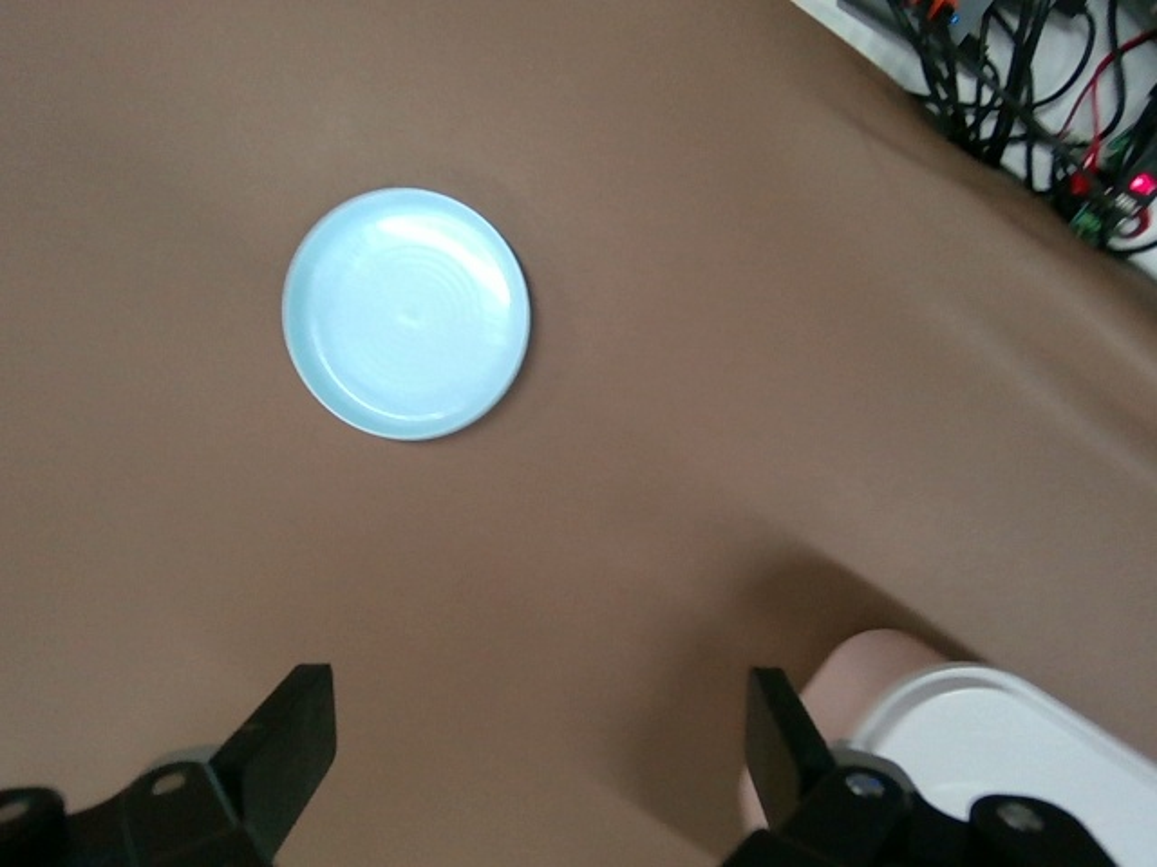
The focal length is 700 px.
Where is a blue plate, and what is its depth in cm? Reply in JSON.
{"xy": [407, 306], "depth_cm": 53.4}
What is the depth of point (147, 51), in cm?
52.6
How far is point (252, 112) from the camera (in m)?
0.528
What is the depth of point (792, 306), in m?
0.530
